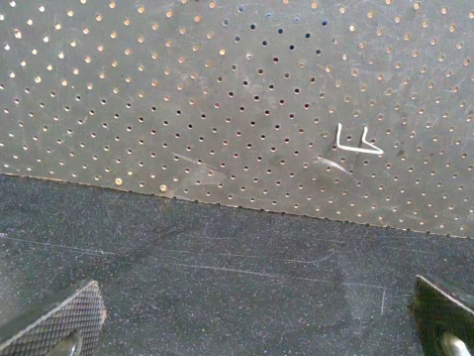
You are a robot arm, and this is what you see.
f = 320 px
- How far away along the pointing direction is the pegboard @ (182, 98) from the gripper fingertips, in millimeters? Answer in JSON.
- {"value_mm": 255}
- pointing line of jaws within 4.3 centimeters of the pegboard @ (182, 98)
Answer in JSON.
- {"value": false}
